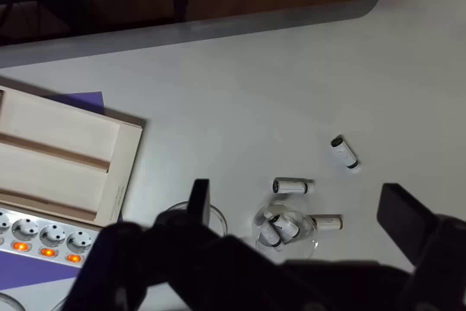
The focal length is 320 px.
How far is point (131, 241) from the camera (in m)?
0.102
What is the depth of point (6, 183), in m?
0.529
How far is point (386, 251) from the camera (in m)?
0.694
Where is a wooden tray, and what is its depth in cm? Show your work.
Location: (50, 166)
Opposite edges: (22, 207), (51, 101)
Size in the image = √((51 - 22)² + (207 - 101)²) = 110 px
Physical size ≈ 18.2 cm
Depth = focal length × physical size / size in the image = 320 × 18.2 / 110 = 52.9 cm
